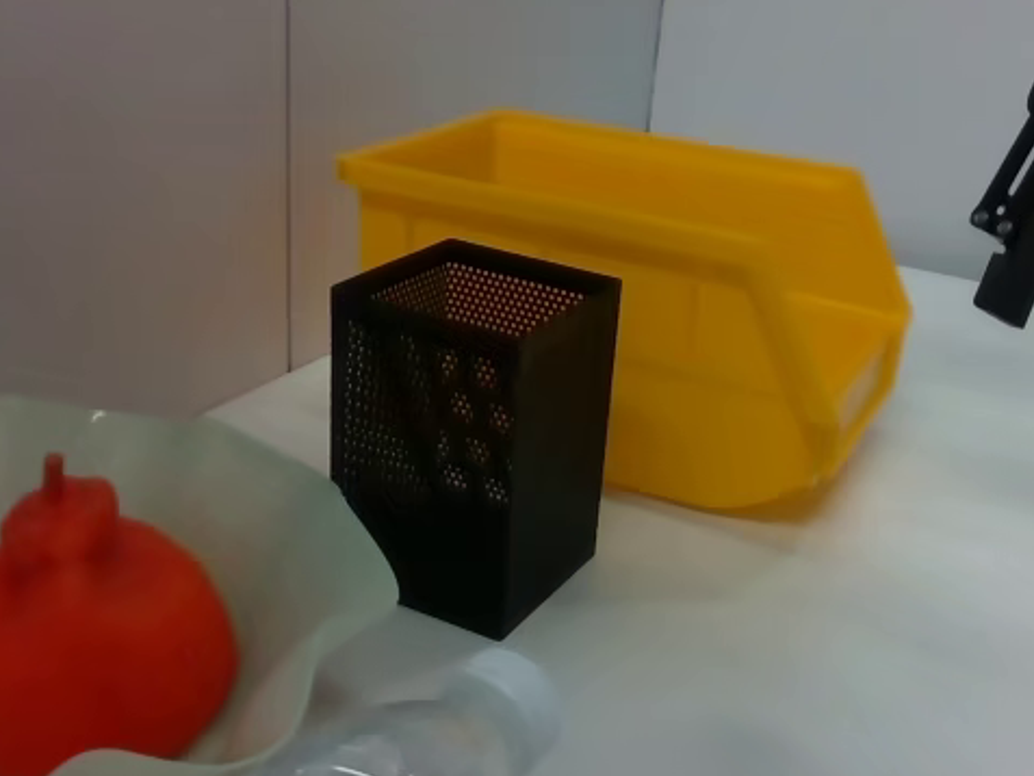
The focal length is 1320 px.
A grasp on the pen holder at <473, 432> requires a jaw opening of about 9.5 centimetres.
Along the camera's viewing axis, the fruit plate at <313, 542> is 39.8 centimetres out.
